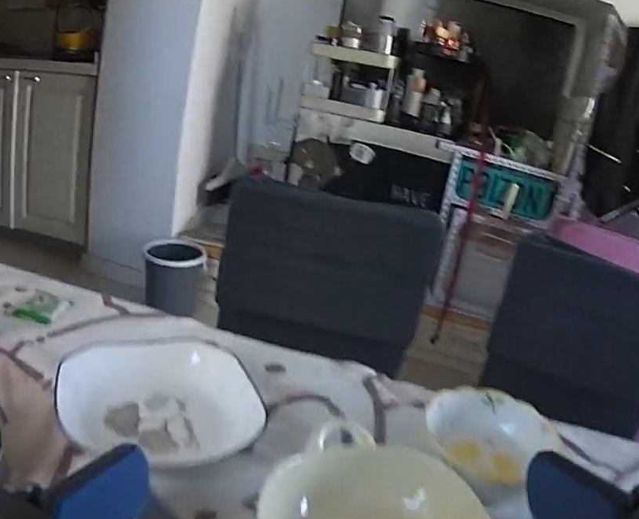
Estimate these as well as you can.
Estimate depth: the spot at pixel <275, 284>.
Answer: 107.4 centimetres.
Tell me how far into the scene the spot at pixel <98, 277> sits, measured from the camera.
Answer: 241.2 centimetres.
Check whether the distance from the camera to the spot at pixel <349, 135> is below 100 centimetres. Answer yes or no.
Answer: No.
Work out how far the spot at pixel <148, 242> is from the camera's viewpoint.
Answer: 237.3 centimetres.
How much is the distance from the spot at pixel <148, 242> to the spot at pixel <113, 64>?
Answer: 75.1 centimetres.
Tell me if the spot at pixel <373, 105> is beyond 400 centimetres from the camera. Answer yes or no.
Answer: No.
